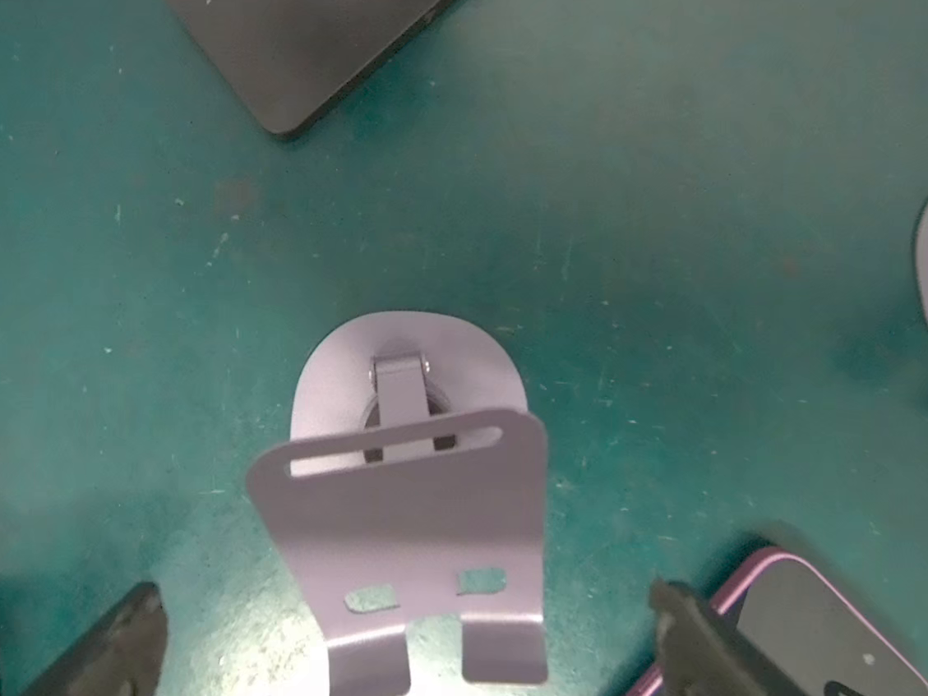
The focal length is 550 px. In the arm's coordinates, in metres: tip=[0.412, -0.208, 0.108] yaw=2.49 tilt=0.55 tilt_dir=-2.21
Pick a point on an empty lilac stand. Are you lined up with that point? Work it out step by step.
Empty lilac stand: at (399, 514)
Where the gripper would land: (400, 558)
Offset right in the picture ≈ 0.000 m
Offset up in the picture ≈ 0.011 m
Picture right, in the arm's axes = (cos(yaw), sin(yaw)) = (cos(2.49), sin(2.49)) = (-0.795, 0.606)
Picture up, in the arm's axes = (-sin(yaw), cos(yaw)) = (-0.606, -0.795)
Move = offset right × picture right + offset up × picture up = 0.000 × (-0.795, 0.606) + 0.011 × (-0.606, -0.795) = (-0.007, -0.009) m
Target = tip + move = (0.412, -0.208) + (-0.007, -0.009) = (0.405, -0.217) m
Distance to move = √((-0.007)² + (-0.009)²) = 0.011 m
Lined up (within 0.02 m)? 0.011 < 0.02, so yes
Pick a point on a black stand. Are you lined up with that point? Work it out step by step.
Black stand: at (343, 20)
Where the gripper would land: (400, 558)
Offset right in the picture ≈ -0.020 m
Offset up in the picture ≈ 0.153 m
Picture right, in the arm's axes = (cos(yaw), sin(yaw)) = (cos(2.49), sin(2.49)) = (-0.795, 0.606)
Picture up, in the arm's axes = (-sin(yaw), cos(yaw)) = (-0.606, -0.795)
Move = offset right × picture right + offset up × picture up = -0.020 × (-0.795, 0.606) + 0.153 × (-0.606, -0.795) = (-0.077, -0.134) m
Target = tip + move = (0.412, -0.208) + (-0.077, -0.134) = (0.335, -0.342) m
Distance to move = √((-0.077)² + (-0.134)²) = 0.155 m
Lined up (within 0.02 m)? 0.155 ≥ 0.02, so no
